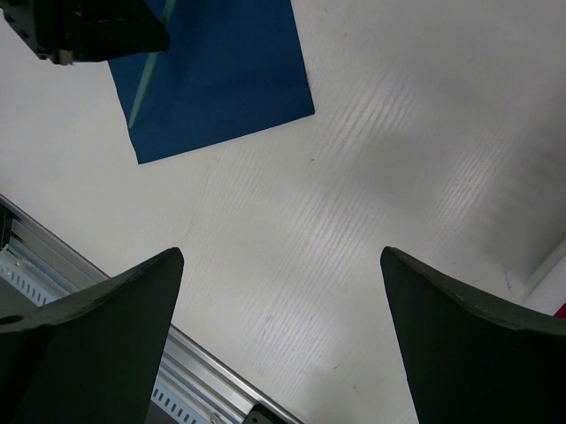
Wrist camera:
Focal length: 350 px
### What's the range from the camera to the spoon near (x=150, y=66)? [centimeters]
33.3 cm

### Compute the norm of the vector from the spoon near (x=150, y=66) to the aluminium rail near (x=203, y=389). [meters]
0.370 m

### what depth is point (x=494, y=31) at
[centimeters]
23.4 cm

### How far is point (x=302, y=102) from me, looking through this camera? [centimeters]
29.1 cm

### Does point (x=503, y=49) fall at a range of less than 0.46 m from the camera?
Yep

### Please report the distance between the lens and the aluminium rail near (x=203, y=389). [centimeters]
42.0 cm

